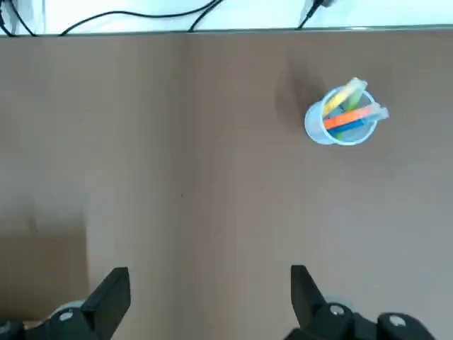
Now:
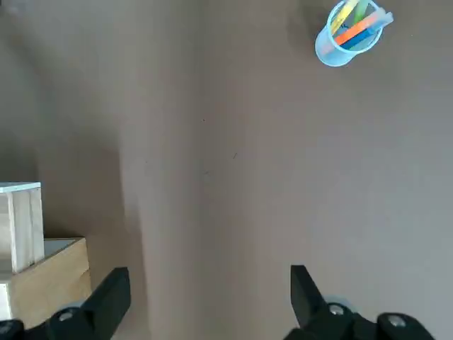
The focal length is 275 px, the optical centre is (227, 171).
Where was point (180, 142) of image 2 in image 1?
[154, 216]
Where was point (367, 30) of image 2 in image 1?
[360, 121]
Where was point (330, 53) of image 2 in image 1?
[319, 133]
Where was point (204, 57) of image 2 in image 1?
[185, 127]
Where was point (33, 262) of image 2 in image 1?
out of view
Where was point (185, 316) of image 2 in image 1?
out of view
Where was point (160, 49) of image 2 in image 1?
[135, 115]
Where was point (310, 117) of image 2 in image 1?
[297, 196]
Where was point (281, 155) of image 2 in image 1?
[265, 235]
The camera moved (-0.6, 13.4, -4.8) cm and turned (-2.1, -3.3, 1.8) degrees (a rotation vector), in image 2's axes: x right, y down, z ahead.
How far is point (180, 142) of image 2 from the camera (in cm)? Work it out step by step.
Same point in image 1: (154, 216)
Lens distortion: small
Without the rotation = (154, 216) rotated by (2.1, 3.3, -1.8) degrees = (172, 207)
Parallax in y = 207 − 142 = 65 px
Pixels from centre = 207 − 171 = 36 px
Depth = (focal length × move down − pixels from centre × move ahead) / parallax = (275 × 13.4 − 36 × (-4.8)) / 65 = (3685 − (-172.8)) / 65 = 3857.8 / 65 = 59.4 cm
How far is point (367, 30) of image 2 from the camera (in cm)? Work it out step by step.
Same point in image 1: (360, 121)
Lens distortion: small
Without the rotation = (360, 121) rotated by (2.1, 3.3, -1.8) degrees = (379, 104)
Parallax in y = 104 − 30 = 74 px
Pixels from centre = 104 − 171 = -67 px
Depth = (focal length × move down − pixels from centre × move ahead) / parallax = (275 × 13.4 − (-67) × (-4.8)) / 74 = (3685 − 321.6) / 74 = 3363.4 / 74 = 45.5 cm
